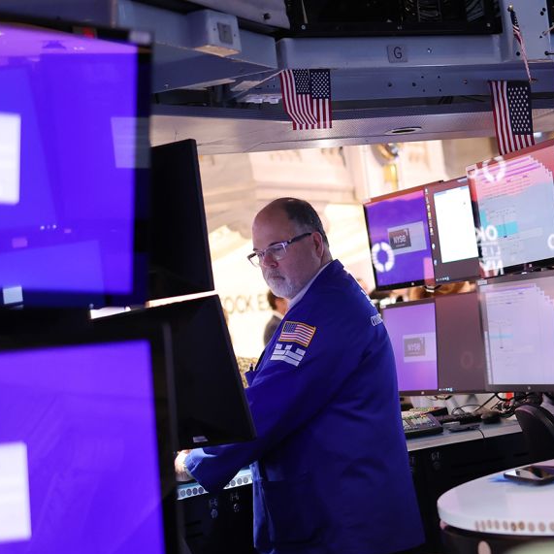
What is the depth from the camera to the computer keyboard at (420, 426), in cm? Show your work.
Edge pixels: (402, 425), (442, 425)
Real size across the line of sight ≈ 14.7 cm
Apparent size = 442 - 402 = 40 px
Focal length ≈ 1110 px
Depth = focal length * real size / apparent size = 1110 * 14.7 / 40 = 407.9 cm
